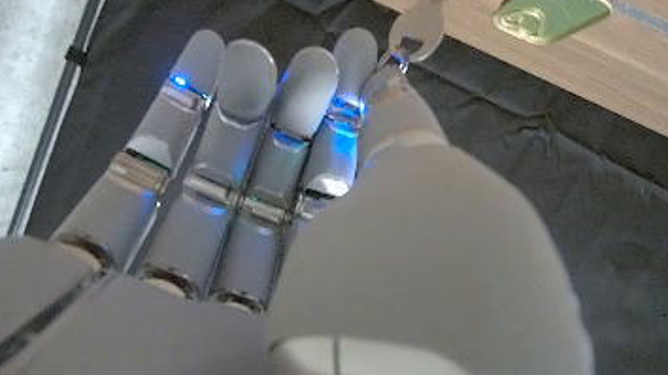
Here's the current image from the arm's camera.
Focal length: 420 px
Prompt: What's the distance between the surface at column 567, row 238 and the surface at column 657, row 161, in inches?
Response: About 7 in

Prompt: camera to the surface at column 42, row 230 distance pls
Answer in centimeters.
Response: About 72 cm

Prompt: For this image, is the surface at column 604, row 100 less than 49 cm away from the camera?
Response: No

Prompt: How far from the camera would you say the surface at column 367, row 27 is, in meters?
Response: About 0.70 m

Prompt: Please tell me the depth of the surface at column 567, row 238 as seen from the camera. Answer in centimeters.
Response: About 76 cm

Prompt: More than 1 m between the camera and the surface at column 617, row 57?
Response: No

